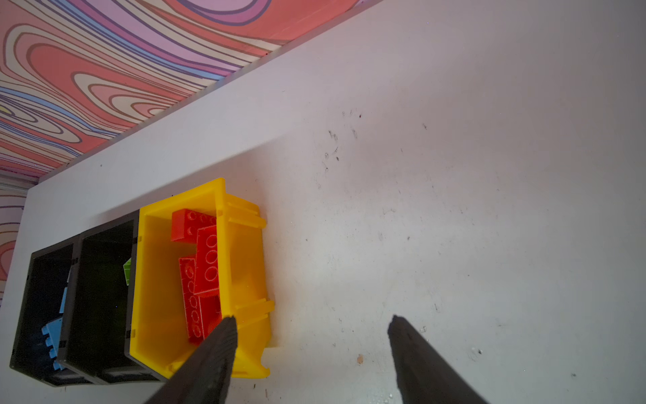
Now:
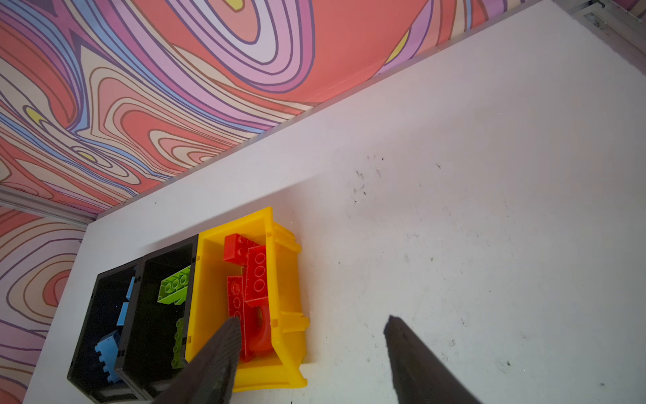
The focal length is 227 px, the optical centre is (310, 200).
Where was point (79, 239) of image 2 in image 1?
[20, 207]
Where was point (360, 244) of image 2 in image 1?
[330, 219]
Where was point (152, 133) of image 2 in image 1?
[78, 78]
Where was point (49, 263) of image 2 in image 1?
out of view
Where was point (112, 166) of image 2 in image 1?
[37, 120]
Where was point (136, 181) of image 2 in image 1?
[75, 138]
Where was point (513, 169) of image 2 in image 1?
[510, 133]
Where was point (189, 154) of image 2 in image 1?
[133, 105]
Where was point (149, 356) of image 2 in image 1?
[100, 342]
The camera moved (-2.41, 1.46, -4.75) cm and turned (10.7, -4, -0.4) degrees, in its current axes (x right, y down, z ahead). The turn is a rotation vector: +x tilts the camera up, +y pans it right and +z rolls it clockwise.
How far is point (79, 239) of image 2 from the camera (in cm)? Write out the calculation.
Match in image 1: (20, 207)
Lens distortion: small
Without the rotation = (20, 207) rotated by (-10.7, 4, 0.4) degrees = (53, 246)
Shift in x = 53 − 79 = -26 px
Pixels from centre = 53 − 310 = -257 px
Depth = (focal length × move right − pixels from centre × move ahead) ÷ shift = (227 × (-2.41) − (-257) × (-4.75)) ÷ (-26) = (-547.07 − 1220.75) ÷ (-26) = -1767.82 ÷ (-26) = 68.0 cm
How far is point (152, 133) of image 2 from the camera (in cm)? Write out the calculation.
Match in image 1: (78, 78)
Lens distortion: small, but non-square pixels can throw off triangulation
Depth by eye ≈ 48.8 cm
